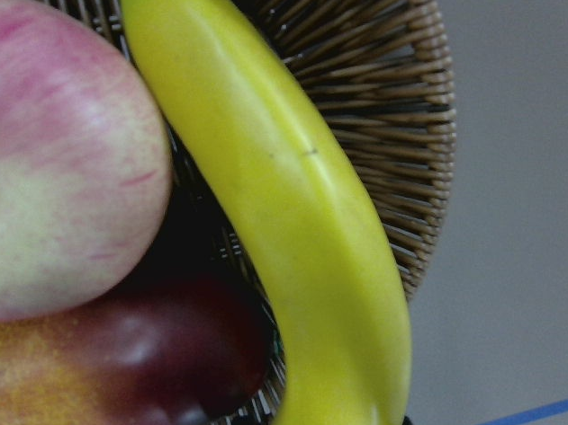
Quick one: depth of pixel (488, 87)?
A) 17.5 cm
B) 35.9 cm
A

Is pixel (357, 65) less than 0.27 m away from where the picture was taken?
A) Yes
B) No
A

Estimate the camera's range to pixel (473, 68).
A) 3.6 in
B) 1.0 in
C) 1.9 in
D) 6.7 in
D

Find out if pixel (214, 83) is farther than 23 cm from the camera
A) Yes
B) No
B

